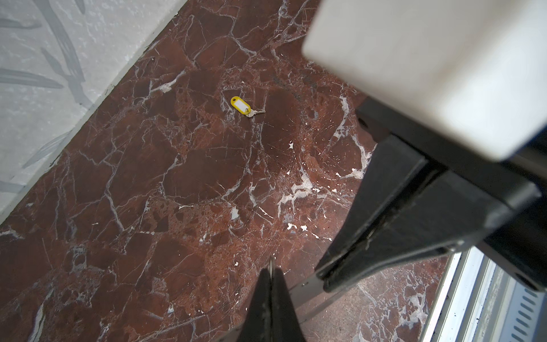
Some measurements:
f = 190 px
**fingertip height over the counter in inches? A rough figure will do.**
10

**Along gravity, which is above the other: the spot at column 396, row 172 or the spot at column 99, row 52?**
spot at column 396, row 172

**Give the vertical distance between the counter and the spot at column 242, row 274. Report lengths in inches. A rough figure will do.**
0

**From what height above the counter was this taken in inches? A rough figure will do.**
14

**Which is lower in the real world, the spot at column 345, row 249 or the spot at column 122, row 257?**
spot at column 122, row 257

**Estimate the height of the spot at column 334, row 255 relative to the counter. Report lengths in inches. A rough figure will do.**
9

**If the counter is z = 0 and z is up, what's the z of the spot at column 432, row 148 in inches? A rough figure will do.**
11

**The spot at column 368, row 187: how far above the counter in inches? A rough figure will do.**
10

